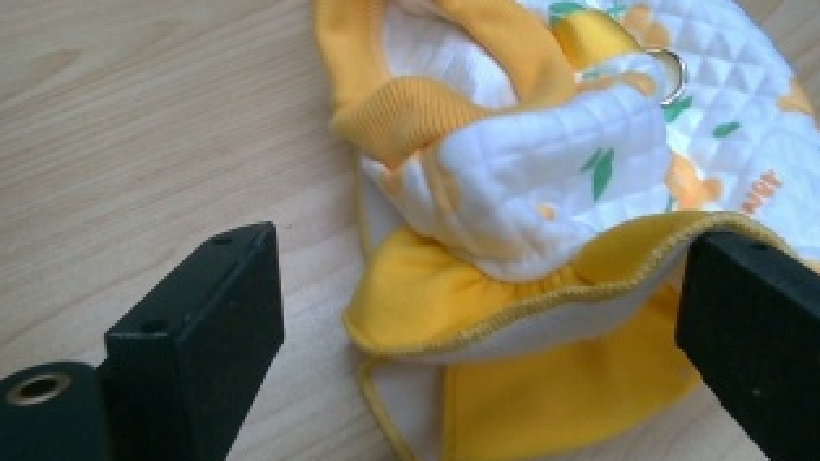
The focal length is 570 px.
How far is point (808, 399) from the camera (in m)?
0.072
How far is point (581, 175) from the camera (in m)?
0.144
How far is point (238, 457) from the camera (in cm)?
14.0
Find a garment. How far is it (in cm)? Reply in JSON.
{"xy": [563, 152], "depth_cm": 13.7}
